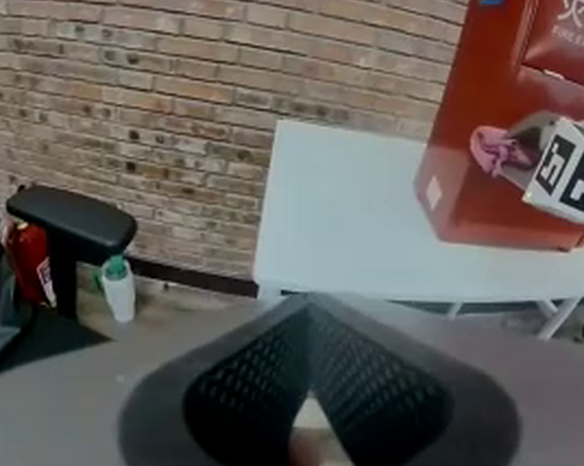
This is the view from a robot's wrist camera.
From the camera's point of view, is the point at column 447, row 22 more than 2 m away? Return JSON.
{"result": false}
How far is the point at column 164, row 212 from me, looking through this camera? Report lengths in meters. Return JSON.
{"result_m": 1.143}
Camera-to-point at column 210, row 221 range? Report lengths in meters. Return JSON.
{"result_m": 1.156}
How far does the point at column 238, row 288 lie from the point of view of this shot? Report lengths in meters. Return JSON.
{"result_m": 1.374}
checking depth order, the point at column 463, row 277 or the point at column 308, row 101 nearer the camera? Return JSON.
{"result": "point at column 463, row 277"}
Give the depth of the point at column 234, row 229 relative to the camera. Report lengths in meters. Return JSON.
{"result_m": 1.176}
